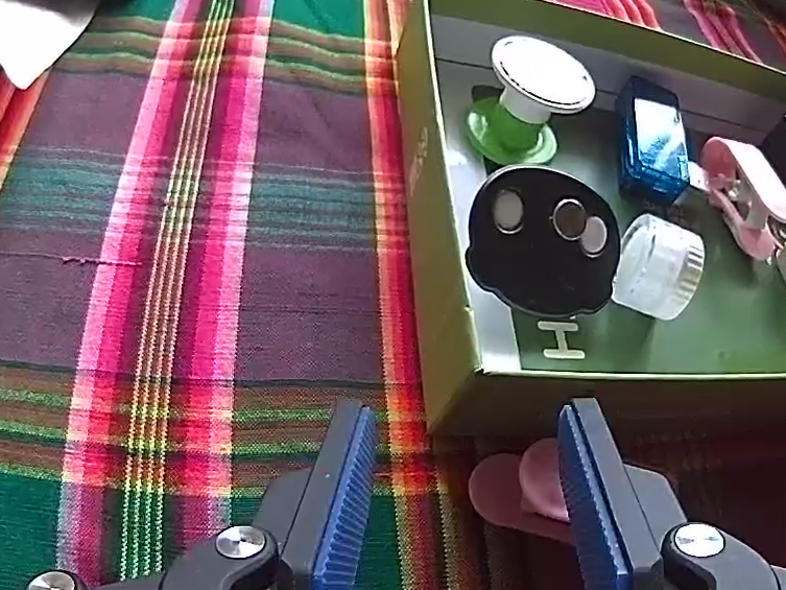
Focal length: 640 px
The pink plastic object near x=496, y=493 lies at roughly 0.136 m from the camera.
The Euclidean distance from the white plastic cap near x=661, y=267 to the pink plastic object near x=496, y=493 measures 0.078 m.
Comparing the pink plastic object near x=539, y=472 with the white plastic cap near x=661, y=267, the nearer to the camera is the pink plastic object.
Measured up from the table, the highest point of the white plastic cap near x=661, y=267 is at 0.030 m.
